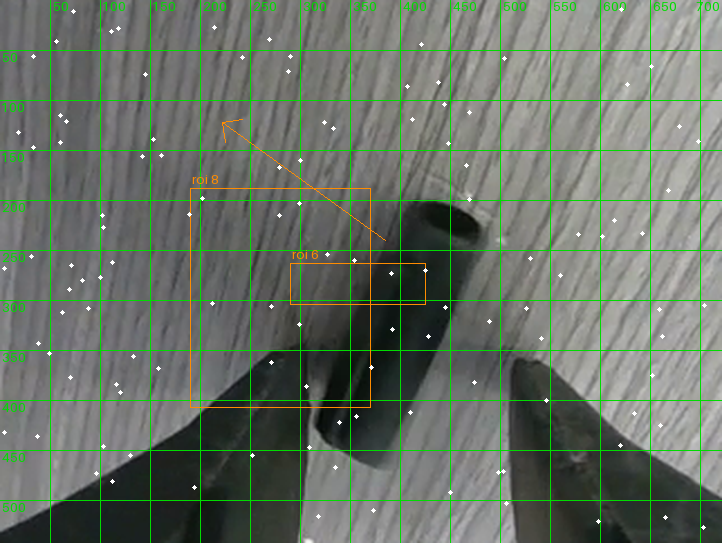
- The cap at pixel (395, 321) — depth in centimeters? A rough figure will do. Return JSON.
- {"value_cm": 14}
